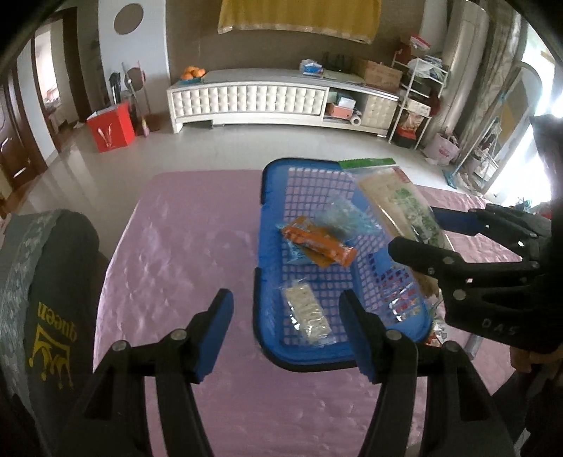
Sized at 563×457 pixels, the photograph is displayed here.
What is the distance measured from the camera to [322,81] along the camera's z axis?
3.652 feet

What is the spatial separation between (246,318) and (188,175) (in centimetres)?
32.8

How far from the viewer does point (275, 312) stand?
0.907ft

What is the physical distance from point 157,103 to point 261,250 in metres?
1.857

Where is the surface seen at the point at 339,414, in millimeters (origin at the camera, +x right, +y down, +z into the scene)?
(71, 232, 199)

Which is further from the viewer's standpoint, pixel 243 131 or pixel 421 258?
pixel 243 131

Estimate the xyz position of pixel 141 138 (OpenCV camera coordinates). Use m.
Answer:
(-1.097, -0.739, 1.276)

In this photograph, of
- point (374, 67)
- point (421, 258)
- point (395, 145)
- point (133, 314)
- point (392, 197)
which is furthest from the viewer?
point (395, 145)

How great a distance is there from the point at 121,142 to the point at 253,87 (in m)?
1.069

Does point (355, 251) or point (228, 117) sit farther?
point (228, 117)

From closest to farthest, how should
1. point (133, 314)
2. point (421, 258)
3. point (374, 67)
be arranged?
point (421, 258), point (133, 314), point (374, 67)

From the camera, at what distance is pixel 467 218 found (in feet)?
0.400

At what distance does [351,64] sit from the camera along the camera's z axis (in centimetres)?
118.3

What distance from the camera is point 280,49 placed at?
3.677ft

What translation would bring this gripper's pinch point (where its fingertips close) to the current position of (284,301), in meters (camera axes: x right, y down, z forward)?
(0.001, 0.058, 0.156)

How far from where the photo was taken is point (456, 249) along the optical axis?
372 mm

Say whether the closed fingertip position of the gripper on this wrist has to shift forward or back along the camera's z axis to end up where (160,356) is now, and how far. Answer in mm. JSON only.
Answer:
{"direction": "back", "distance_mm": 72}

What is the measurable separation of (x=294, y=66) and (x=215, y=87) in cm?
61.8

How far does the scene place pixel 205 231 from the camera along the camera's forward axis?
13.63 inches

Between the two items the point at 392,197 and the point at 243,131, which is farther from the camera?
the point at 243,131

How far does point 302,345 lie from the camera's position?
252 mm

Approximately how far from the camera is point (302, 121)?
1358 mm

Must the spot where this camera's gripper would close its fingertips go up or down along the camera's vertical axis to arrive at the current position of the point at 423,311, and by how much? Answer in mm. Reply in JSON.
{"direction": "down", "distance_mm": 42}

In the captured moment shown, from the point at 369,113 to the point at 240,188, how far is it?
1.391 meters

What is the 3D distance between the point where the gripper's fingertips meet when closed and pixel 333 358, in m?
0.073

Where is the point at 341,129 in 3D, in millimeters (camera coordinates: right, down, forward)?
(434, -799, 1468)

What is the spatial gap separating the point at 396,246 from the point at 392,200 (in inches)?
1.42
